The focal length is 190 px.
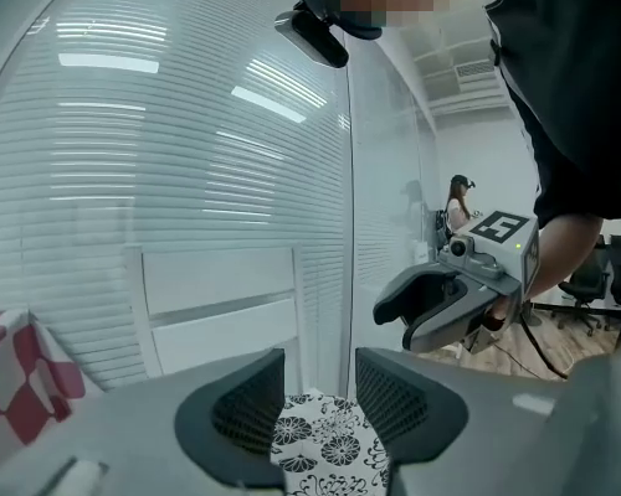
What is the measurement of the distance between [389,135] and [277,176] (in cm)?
90.7

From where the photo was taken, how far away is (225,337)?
1.088 ft

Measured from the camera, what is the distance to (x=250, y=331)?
0.37 meters

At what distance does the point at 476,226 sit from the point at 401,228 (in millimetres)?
1021

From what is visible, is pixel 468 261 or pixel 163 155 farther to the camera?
pixel 163 155

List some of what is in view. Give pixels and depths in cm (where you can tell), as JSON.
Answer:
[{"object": "distant person", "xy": [458, 201]}, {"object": "white backrest", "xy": [221, 306], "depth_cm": 33.6}, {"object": "cushion", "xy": [334, 480]}]

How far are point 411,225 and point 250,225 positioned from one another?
121.5 centimetres

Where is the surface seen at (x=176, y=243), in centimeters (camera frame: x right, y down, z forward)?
(-27.4, -1.2, 34.0)

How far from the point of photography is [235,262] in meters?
0.36

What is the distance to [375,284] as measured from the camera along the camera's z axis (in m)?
0.90

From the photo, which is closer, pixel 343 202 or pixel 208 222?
pixel 208 222

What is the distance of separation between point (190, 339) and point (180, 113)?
47.0cm

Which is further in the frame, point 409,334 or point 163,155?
point 163,155

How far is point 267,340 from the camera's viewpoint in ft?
1.29

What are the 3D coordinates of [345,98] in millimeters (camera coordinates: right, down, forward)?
(153, -676, 714)

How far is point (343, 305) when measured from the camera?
76.1 cm

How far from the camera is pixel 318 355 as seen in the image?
66.9 cm

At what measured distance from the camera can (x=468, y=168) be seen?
1969 mm
